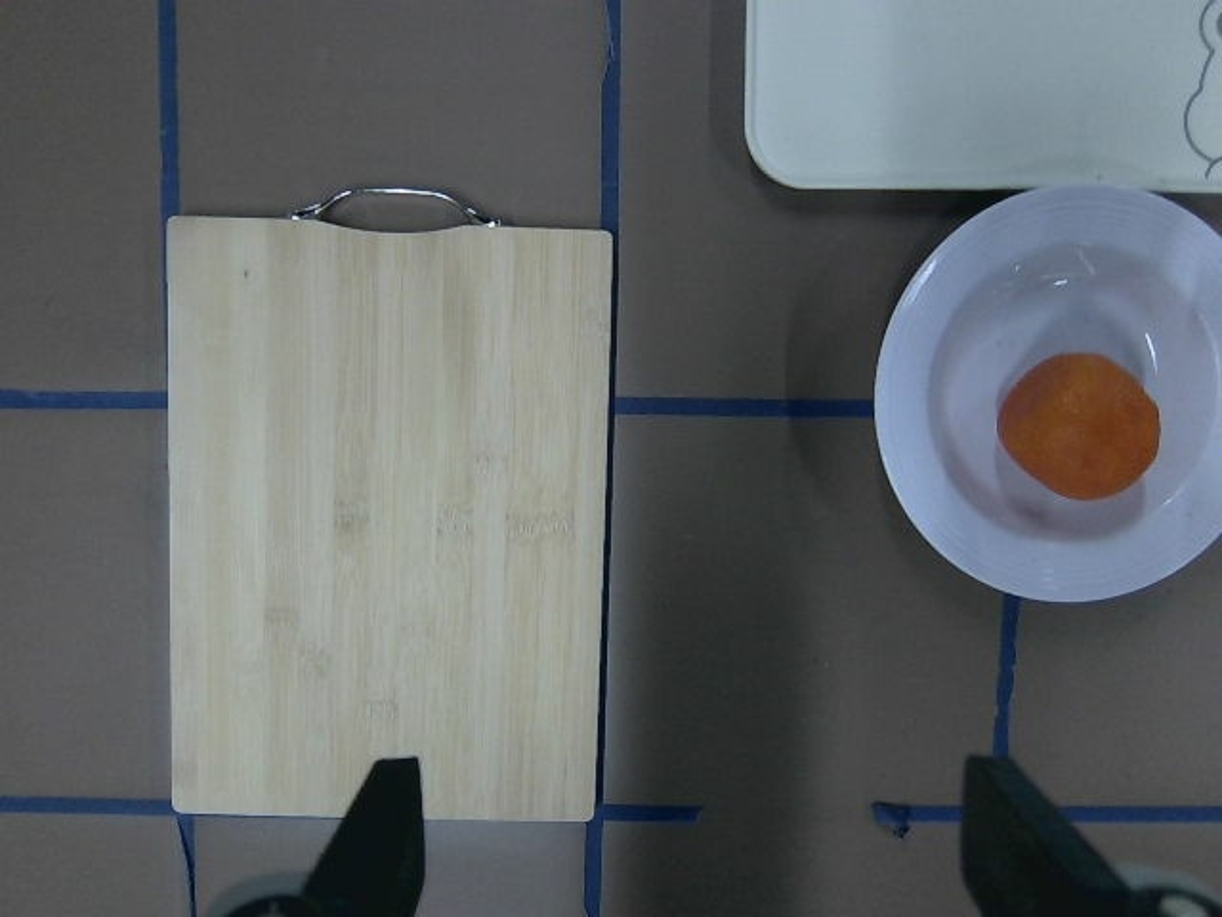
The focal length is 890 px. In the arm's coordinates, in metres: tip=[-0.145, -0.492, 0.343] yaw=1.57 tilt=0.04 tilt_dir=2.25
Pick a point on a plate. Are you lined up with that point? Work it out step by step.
Plate: at (1096, 268)
Going straight down, the gripper lands at: (626, 507)
Error right in the image ≈ 0.260 m
Error up in the image ≈ 0.129 m
Image right, in the arm's axes = (cos(yaw), sin(yaw)) = (cos(1.57), sin(1.57)) = (0.001, 1.000)
Image up, in the arm's axes = (-sin(yaw), cos(yaw)) = (-1.000, 0.001)
Move = error right × image right + error up × image up = 0.260 × (0.001, 1.000) + 0.129 × (-1.000, 0.001) = (-0.129, 0.260) m
New position = tip + move = (-0.145, -0.492) + (-0.129, 0.260) = (-0.274, -0.232) m
Length of the move = √((-0.129)² + 0.260²) = 0.290 m
Lined up (within 0.02 m)? 0.290 ≥ 0.02, so no
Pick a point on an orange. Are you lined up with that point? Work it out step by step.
Orange: at (1079, 428)
Going straight down, the gripper lands at: (626, 507)
Error right in the image ≈ 0.226 m
Error up in the image ≈ 0.044 m
Image right, in the arm's axes = (cos(yaw), sin(yaw)) = (cos(1.57), sin(1.57)) = (0.001, 1.000)
Image up, in the arm's axes = (-sin(yaw), cos(yaw)) = (-1.000, 0.001)
Move = error right × image right + error up × image up = 0.226 × (0.001, 1.000) + 0.044 × (-1.000, 0.001) = (-0.044, 0.226) m
New position = tip + move = (-0.145, -0.492) + (-0.044, 0.226) = (-0.189, -0.266) m
Length of the move = √((-0.044)² + 0.226²) = 0.230 m
Lined up (within 0.02 m)? 0.230 ≥ 0.02, so no
